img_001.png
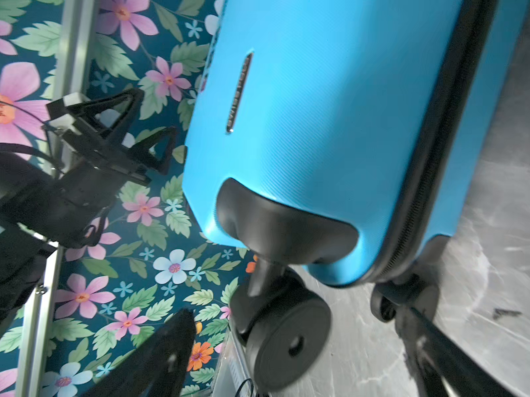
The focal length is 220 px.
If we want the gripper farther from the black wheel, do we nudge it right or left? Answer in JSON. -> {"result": "left"}
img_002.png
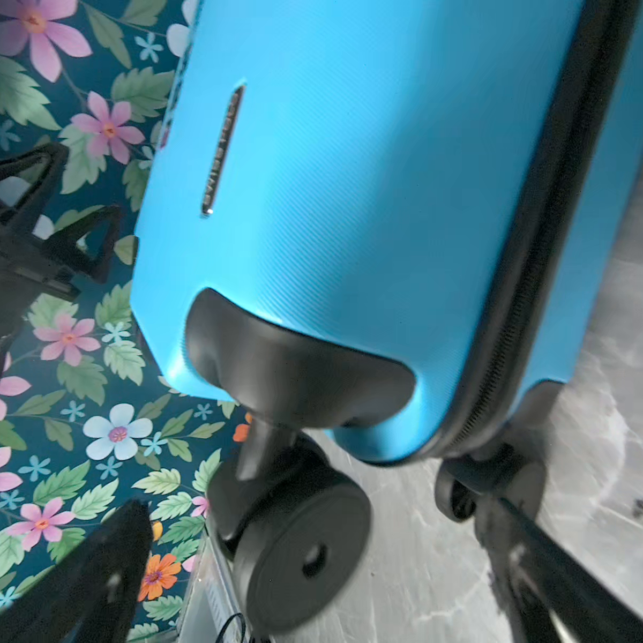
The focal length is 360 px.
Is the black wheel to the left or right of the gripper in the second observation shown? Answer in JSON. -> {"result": "right"}
